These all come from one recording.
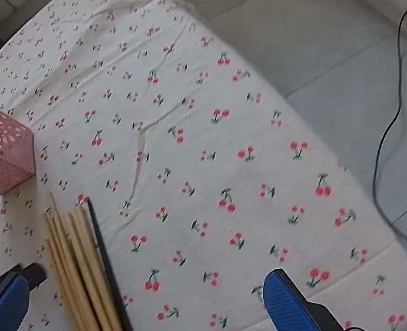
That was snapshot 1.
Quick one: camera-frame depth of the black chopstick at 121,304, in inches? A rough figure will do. It's about 9 inches away.
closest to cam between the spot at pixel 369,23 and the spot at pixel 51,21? The closer one is the spot at pixel 51,21.
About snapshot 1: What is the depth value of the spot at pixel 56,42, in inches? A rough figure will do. It's roughly 15 inches from the lens.
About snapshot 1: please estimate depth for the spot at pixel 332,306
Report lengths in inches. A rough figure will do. I'd say 7 inches.
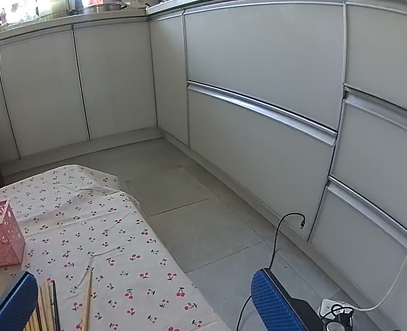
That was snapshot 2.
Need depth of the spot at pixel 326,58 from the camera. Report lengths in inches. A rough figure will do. Roughly 21 inches.
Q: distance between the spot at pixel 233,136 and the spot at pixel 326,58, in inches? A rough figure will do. I get 19 inches.
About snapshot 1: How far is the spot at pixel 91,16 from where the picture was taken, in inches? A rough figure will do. Depth: 15 inches.
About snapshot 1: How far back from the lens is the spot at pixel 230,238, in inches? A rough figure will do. Close to 9 inches.
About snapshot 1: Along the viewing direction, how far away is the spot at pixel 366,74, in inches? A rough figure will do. Depth: 21 inches.
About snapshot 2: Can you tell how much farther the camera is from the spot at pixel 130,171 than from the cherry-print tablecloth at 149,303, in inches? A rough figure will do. The spot at pixel 130,171 is 36 inches farther back.
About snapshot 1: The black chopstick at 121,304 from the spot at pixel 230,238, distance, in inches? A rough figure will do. It comes to 4 inches.
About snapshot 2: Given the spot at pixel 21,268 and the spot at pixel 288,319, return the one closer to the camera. Pretty sure it's the spot at pixel 288,319.
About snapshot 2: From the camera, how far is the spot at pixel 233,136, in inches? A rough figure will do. I'd say 38 inches.
